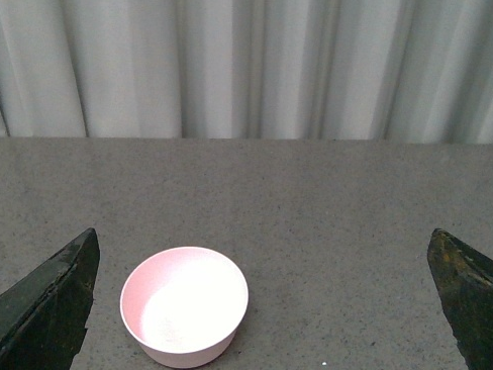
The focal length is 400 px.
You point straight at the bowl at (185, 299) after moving 4.9 centimeters to the left and 28.8 centimeters down.
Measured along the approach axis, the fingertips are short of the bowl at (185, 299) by 21.7 centimeters.
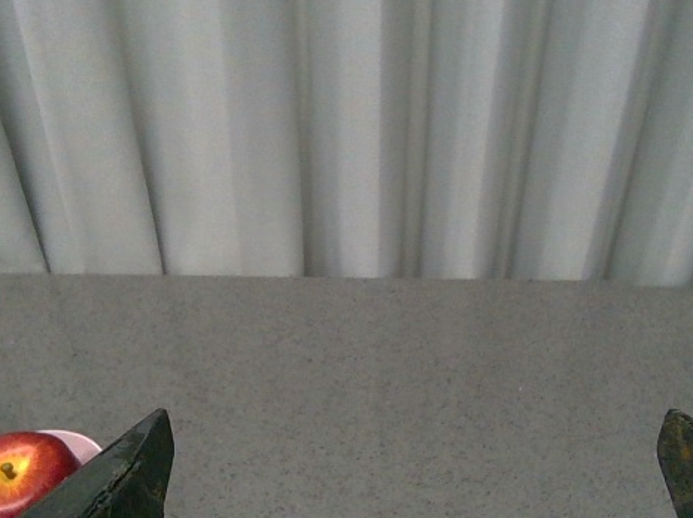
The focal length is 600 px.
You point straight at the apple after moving 21.5 centimeters to the left and 20.1 centimeters down.
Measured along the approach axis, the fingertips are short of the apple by 17.6 centimeters.
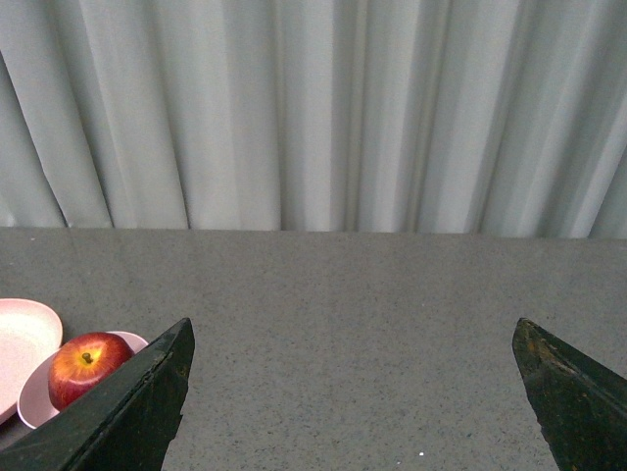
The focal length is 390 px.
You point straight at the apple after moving 21.1 centimeters to the left and 19.9 centimeters down.
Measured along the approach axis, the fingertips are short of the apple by 17.7 centimeters.
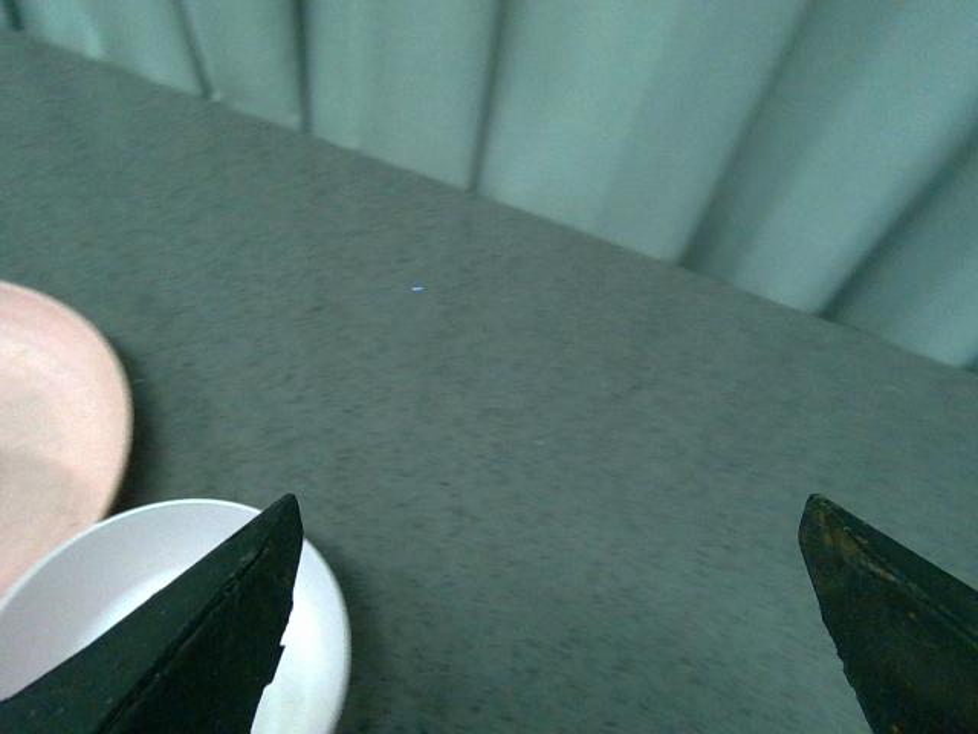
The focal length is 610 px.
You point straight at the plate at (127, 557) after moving 15.6 centimeters to the left and 11.8 centimeters down.
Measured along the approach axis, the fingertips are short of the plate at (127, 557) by 10.0 centimeters.
